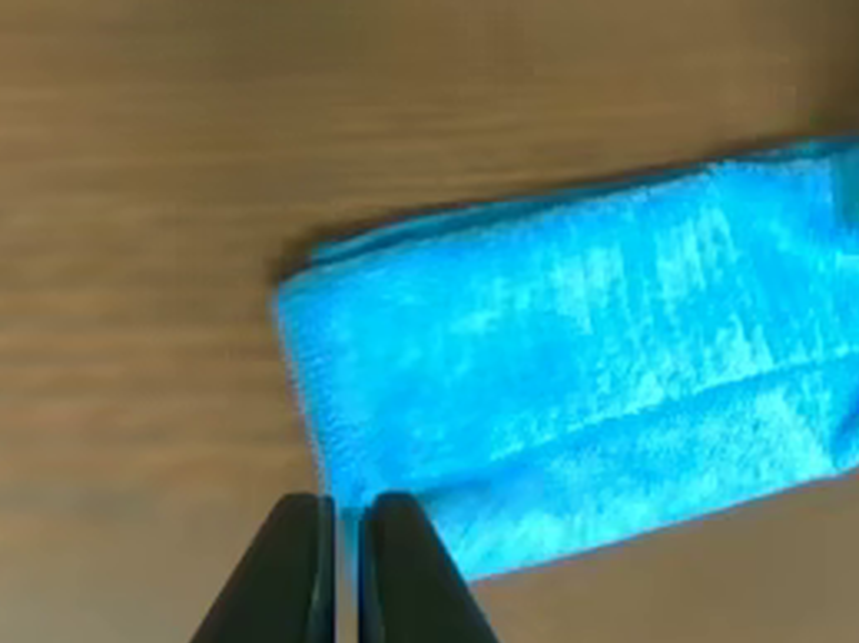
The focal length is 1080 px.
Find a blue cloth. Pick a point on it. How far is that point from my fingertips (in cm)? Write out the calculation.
Where the fingertips would meet: at (330, 545), depth ≈ 9.5 cm
Blue cloth: at (601, 359), depth ≈ 34.8 cm
Ahead = object depth - fingertip depth = 34.8 - 9.5 = 25.3 cm
Right of the fingertips ≈ 8.5 cm
Down from the fingertips ≈ 2.9 cm
Straight-line distance = sqrt(ahead^2 + right^2 + down^2) = sqrt(25.3^2 + 8.5^2 + 2.9^2) = 26.8 cm
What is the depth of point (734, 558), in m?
0.355
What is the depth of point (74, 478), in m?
0.316
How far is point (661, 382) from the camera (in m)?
0.352
